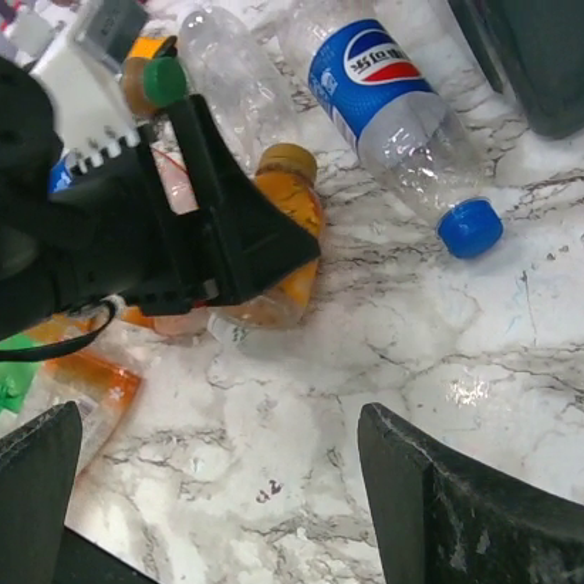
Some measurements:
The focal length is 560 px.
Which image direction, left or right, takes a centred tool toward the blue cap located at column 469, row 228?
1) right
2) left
1
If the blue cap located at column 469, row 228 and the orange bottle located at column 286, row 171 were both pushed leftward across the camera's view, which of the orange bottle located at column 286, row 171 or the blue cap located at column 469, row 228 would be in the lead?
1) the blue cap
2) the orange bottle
2
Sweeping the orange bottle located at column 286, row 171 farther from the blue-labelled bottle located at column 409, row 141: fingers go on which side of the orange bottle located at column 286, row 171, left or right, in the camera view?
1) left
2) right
2
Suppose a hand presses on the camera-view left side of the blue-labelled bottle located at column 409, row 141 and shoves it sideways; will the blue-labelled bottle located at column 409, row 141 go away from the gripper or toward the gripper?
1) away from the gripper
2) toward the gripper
1
